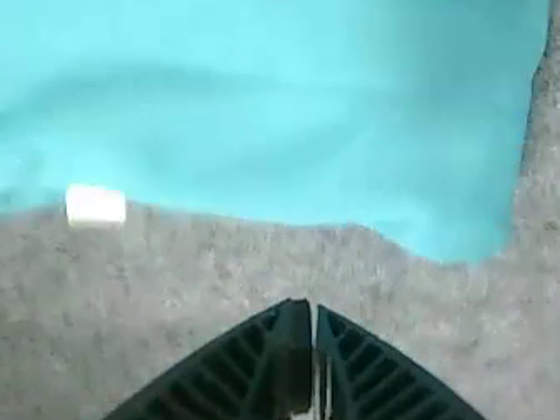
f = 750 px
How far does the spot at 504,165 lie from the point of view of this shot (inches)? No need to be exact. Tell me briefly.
Relative to the camera, the spot at 504,165 sits at a depth of 8 inches.
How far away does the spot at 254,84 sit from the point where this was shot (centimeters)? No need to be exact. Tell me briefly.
The depth of the spot at 254,84 is 19 centimeters.
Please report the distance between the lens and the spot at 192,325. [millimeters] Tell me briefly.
The range from the camera to the spot at 192,325 is 228 millimeters.
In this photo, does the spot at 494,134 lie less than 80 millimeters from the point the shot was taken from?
nope
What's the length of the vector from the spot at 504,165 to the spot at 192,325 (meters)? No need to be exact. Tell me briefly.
The distance from the spot at 504,165 to the spot at 192,325 is 0.10 meters.
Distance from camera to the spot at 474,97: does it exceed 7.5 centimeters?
yep
